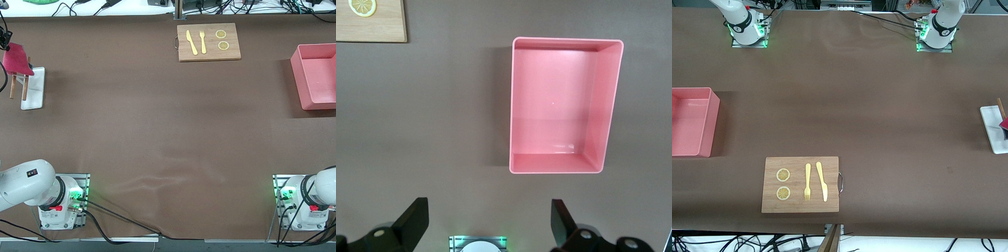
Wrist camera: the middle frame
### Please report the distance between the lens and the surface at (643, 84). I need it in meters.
0.571 metres

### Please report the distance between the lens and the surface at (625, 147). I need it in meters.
0.624 metres

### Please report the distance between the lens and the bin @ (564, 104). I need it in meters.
0.581 metres

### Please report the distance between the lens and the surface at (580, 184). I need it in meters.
0.657 metres

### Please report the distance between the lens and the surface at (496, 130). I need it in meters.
0.598 metres

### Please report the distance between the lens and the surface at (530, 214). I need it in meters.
0.685 metres

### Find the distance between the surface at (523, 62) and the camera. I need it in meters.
0.544 metres

